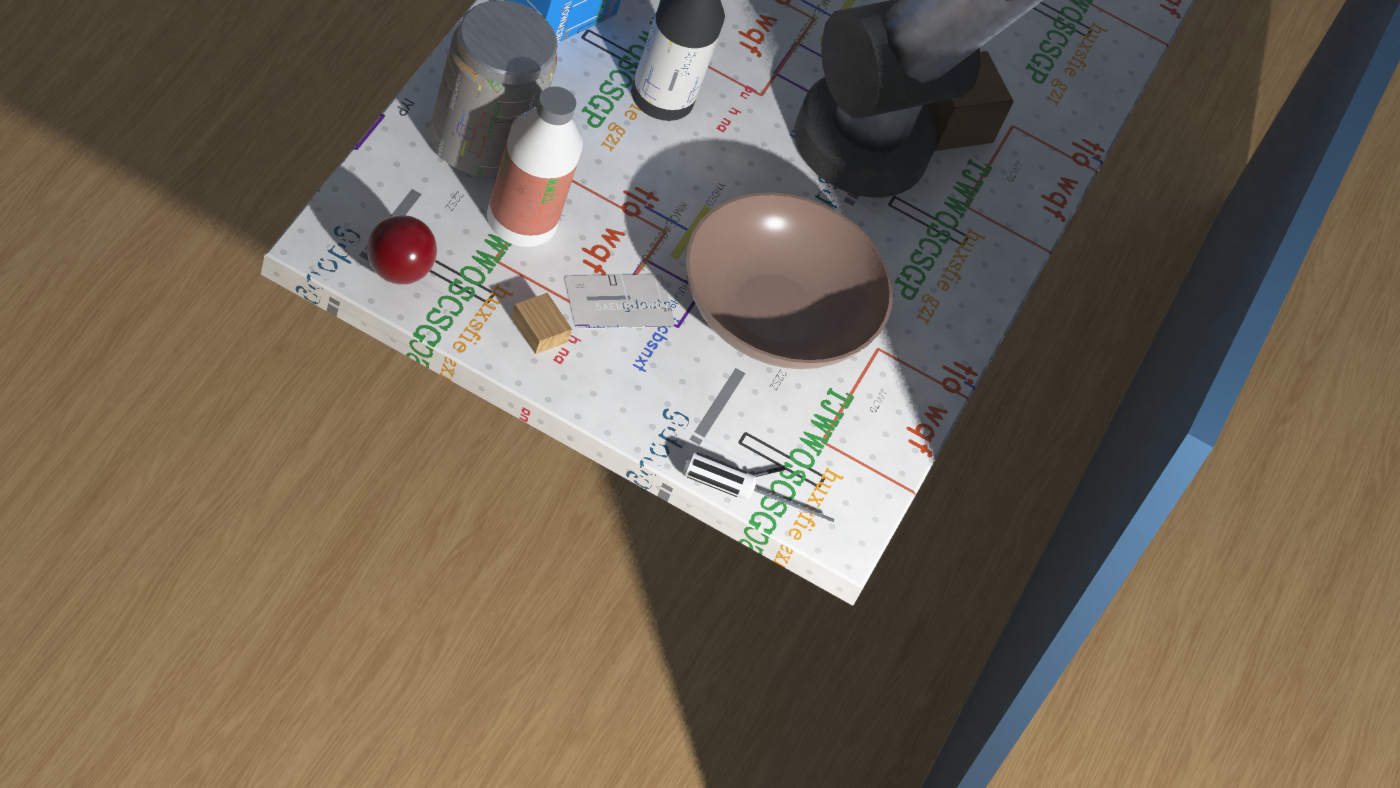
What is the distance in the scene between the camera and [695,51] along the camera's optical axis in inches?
98.34

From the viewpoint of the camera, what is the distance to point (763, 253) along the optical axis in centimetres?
249.5

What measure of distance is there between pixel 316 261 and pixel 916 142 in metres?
0.550

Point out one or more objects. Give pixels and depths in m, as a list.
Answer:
- bottle [536,171]: 2.371 m
- jar [490,83]: 2.386 m

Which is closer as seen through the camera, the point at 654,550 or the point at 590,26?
the point at 590,26

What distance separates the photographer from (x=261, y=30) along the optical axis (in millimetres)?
3467

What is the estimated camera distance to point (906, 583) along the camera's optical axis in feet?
10.580

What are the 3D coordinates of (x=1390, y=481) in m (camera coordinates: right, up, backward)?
(0.821, -0.104, -3.480)

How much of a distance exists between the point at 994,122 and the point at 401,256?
0.585 meters

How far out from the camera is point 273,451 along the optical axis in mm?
3127

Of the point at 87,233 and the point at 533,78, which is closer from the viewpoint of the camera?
the point at 533,78

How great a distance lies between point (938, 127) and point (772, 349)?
0.996 feet

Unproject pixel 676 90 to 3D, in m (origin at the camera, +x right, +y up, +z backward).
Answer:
(-0.020, 0.263, -2.537)

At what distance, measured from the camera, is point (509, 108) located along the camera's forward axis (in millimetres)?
2405

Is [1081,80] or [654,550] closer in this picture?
[1081,80]

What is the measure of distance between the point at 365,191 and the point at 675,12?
30.3cm

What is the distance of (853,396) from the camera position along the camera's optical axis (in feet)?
8.002

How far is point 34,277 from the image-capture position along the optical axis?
125.33 inches
